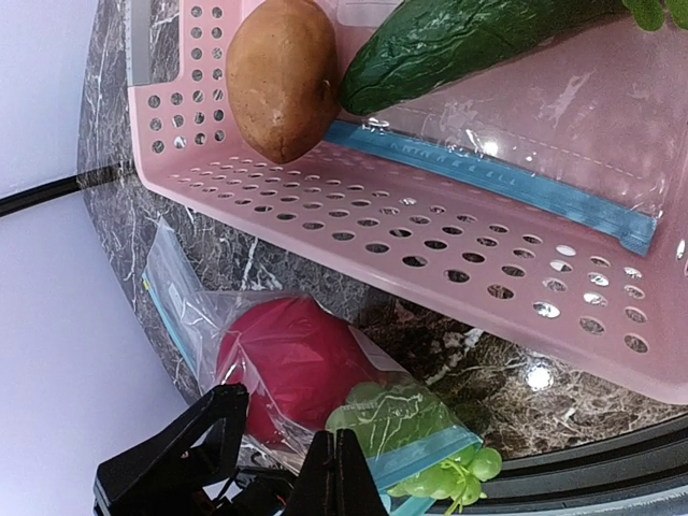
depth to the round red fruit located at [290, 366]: 5.6 in.
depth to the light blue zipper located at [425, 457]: 5.0 in.
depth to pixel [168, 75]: 11.9 in.
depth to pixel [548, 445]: 7.0 in.
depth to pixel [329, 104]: 6.6 in.
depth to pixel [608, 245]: 4.8 in.
